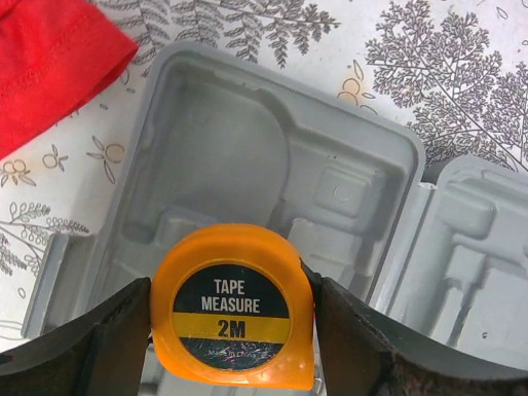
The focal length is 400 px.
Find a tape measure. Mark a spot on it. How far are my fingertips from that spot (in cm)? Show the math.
Where the fingertips would meet: at (232, 288), depth ~ 14.9 cm
Tape measure: at (232, 297), depth ~ 13.3 cm
Ahead = object depth - fingertip depth = 13.3 - 14.9 = -1.6 cm
Right of the fingertips ~ 0.0 cm
Down from the fingertips ~ 0.1 cm
Total distance = sqrt(ahead**2 + right**2 + down**2) = sqrt((-1.6)**2 + 0.0**2 + 0.1**2) = 1.6 cm
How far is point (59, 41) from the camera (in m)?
0.153
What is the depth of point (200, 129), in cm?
17.7
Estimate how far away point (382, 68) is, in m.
0.187
